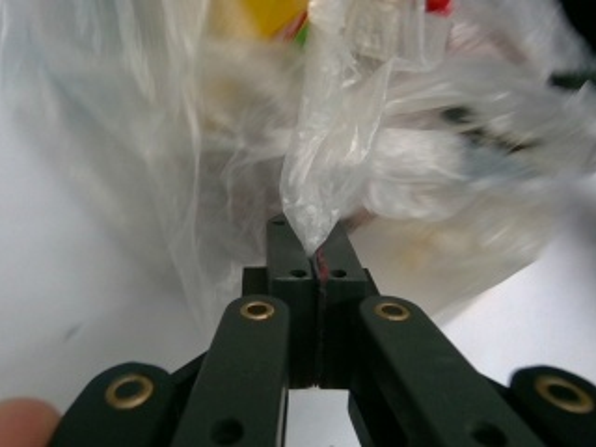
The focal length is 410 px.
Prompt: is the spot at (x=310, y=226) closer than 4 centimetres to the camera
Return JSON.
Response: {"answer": false}

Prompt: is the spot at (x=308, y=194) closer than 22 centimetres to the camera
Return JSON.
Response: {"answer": true}

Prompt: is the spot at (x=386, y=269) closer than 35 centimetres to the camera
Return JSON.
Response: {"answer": true}

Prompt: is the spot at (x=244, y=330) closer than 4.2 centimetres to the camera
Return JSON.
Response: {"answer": false}

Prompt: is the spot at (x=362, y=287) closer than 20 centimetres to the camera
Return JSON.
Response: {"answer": true}

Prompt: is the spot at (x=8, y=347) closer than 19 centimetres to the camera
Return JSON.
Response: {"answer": true}

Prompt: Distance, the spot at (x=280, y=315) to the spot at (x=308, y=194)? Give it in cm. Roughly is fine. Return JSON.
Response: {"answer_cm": 4}

